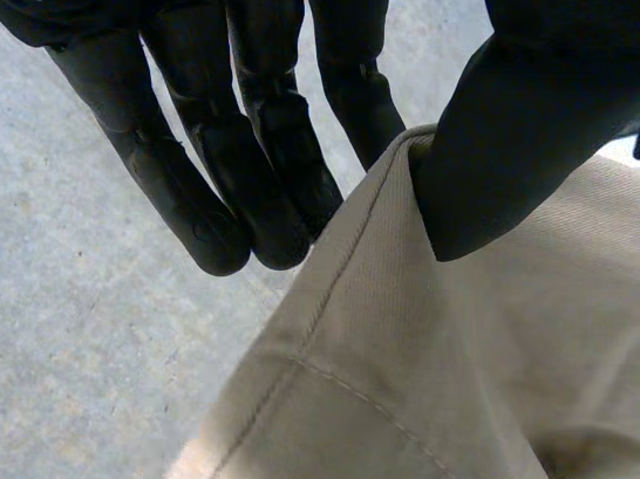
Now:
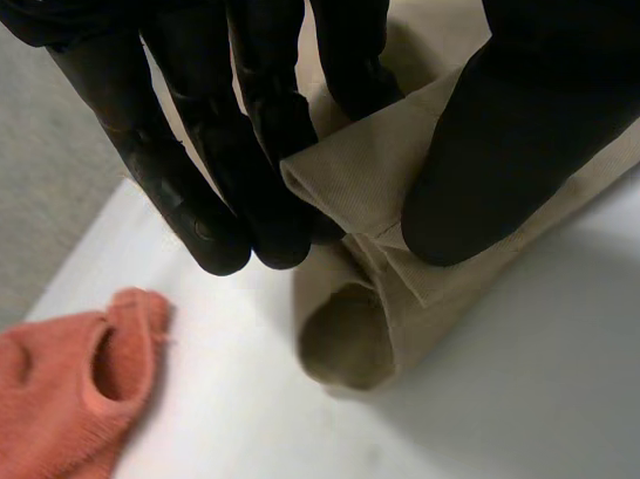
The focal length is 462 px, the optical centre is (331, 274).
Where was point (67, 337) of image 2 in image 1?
out of view
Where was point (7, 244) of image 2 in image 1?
out of view
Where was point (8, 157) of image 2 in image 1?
[119, 440]
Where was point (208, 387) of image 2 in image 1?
out of view
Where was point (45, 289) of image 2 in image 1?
out of view
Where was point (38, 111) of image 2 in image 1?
[155, 398]
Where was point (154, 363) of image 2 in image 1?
out of view
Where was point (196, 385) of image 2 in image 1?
out of view
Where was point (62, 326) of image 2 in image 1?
out of view
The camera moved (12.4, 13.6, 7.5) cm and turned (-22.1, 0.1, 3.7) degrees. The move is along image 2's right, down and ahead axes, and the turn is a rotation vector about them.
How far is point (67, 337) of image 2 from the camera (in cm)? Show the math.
In image 1: out of view, so can't triangulate
Depth: about 32.5 cm
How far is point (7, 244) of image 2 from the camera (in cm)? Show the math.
In image 1: out of view, so can't triangulate
Depth: about 57.3 cm
